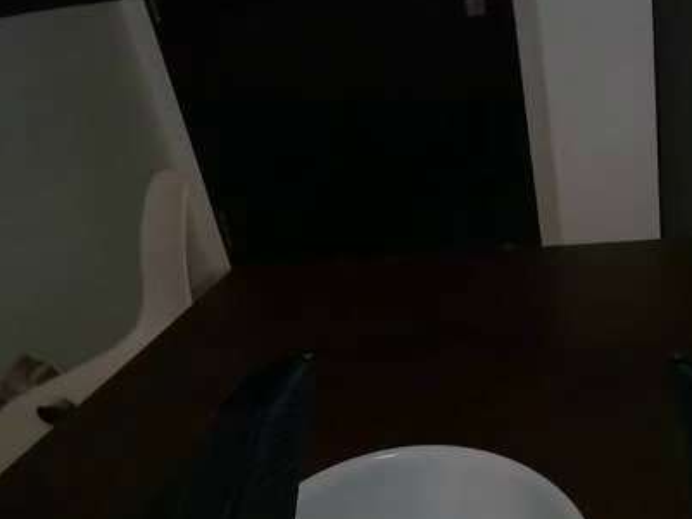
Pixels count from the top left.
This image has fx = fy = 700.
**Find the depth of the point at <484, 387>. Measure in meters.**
Depth: 0.407 m.

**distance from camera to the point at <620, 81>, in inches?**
31.8 in.

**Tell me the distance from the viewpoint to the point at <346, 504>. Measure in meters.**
I'd say 0.289 m.

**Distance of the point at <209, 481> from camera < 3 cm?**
No

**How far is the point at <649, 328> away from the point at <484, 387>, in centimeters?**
Straight line: 11.6 cm.

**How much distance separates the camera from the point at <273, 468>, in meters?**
It's about 0.083 m away.

